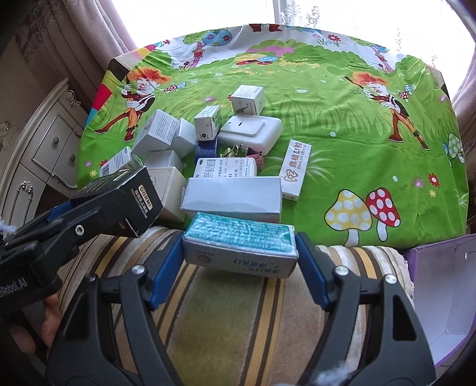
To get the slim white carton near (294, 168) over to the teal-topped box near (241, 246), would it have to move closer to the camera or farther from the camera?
Closer.
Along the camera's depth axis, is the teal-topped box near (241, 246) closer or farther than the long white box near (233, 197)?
Closer.
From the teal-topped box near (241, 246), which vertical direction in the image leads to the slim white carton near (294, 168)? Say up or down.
Up.
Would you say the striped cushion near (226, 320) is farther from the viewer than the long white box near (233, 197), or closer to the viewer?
Closer.
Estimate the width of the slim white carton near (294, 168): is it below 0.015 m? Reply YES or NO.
NO.
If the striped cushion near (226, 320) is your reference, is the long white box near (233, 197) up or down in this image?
Up.
